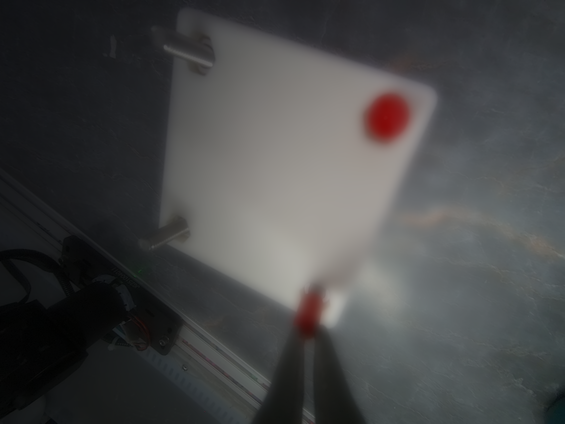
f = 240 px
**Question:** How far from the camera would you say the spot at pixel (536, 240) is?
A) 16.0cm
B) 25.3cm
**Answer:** A)

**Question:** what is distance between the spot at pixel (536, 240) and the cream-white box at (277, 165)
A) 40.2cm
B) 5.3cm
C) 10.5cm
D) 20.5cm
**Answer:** D)

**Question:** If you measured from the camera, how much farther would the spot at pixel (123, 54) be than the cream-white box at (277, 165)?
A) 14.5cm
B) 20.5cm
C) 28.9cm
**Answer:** A)

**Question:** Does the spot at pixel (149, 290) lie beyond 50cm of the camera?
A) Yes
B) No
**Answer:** B)

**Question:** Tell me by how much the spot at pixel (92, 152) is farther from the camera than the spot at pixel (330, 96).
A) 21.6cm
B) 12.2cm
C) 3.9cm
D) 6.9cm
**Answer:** A)

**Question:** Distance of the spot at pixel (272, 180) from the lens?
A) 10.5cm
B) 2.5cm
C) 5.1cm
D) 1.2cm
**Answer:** A)

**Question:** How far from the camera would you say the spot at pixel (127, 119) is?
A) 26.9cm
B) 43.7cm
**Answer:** A)

